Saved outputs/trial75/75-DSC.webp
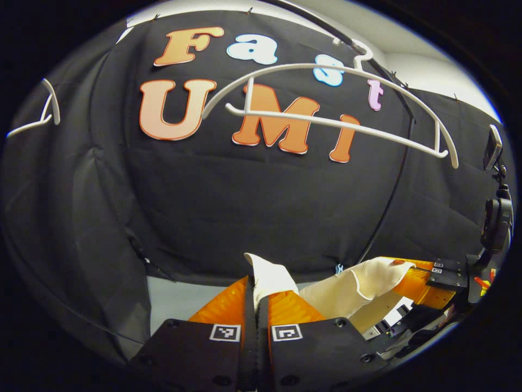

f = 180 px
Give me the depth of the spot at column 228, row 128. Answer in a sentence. The spot at column 228, row 128 sits about 63.5 cm away.
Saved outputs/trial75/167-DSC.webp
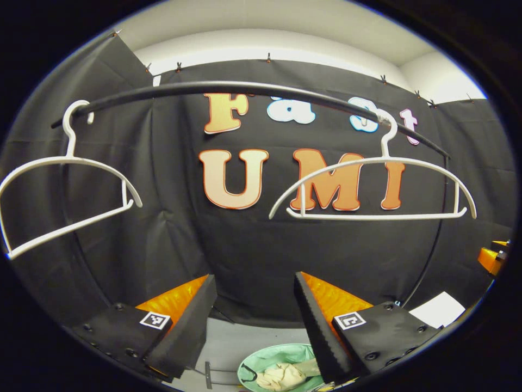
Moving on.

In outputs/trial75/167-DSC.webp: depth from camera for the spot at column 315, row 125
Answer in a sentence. The camera is 72.2 cm from the spot at column 315, row 125.
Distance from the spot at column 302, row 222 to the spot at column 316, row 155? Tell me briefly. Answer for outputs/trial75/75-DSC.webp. Approximately 40.2 cm.
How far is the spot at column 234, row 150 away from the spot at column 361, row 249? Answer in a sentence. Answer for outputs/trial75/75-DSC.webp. It's about 113.2 cm.
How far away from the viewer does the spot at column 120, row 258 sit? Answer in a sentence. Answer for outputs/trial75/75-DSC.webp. It's roughly 61.3 cm from the lens.
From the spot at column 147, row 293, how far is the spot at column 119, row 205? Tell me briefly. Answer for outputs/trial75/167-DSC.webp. Approximately 48.2 cm.
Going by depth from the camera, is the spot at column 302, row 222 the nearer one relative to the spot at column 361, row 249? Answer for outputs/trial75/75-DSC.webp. Yep
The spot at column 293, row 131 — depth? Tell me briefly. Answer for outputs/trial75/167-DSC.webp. 73.3 cm or so.
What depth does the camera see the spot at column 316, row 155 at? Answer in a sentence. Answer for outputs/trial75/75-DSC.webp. That's 75.1 cm.
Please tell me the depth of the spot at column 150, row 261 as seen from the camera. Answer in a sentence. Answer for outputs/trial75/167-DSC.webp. The depth is 64.2 cm.
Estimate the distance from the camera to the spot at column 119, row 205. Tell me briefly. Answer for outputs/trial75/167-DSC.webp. About 55.9 cm from the camera.
